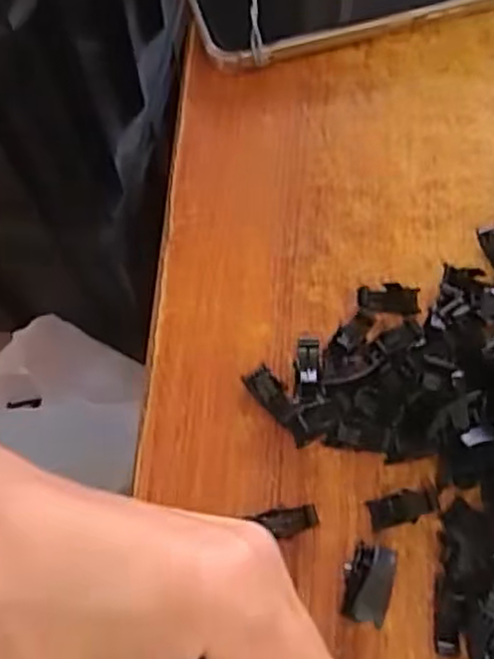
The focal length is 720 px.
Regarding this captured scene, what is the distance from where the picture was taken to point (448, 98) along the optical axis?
1.111ft

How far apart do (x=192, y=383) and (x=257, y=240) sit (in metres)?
0.069

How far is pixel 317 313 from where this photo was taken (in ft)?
0.988

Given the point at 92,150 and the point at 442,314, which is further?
the point at 92,150

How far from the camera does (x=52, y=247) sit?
66.2 cm

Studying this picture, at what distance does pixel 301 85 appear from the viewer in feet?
1.133

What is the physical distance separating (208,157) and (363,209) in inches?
2.92

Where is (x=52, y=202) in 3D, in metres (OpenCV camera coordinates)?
(-0.166, -0.108, 0.628)

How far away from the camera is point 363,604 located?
24.7 cm

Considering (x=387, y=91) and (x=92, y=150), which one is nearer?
(x=387, y=91)

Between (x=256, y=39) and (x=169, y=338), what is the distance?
0.476 feet

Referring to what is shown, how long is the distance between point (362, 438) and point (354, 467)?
0.012 m

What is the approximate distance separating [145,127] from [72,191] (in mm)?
115

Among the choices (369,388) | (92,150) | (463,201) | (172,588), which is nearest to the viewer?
(172,588)

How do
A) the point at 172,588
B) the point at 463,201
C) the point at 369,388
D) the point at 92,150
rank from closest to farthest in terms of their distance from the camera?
the point at 172,588, the point at 369,388, the point at 463,201, the point at 92,150

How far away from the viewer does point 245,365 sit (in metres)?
0.293

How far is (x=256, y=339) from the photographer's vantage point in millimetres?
297

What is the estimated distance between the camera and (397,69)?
1.137 ft

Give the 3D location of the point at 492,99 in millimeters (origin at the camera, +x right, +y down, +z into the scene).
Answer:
(117, -109, 338)

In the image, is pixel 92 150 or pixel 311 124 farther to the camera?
pixel 92 150

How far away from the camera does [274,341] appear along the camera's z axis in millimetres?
296

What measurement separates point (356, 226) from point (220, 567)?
7.54 inches

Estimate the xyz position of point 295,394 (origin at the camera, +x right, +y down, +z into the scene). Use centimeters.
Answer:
(1.9, 2.5, 28.1)
